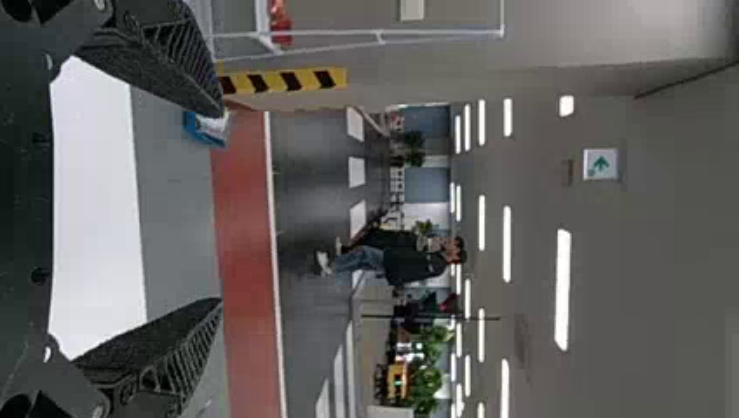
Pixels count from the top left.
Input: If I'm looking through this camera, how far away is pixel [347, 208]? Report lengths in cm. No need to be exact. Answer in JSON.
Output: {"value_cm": 667}
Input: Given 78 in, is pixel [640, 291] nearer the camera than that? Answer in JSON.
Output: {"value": false}
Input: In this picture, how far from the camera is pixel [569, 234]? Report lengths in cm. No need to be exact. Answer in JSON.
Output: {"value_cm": 383}
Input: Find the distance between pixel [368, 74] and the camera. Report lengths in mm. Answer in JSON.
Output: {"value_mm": 2022}
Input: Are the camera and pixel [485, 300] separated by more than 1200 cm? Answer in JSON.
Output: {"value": false}
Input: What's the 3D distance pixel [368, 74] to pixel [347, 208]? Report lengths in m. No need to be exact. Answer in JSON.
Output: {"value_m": 4.72}
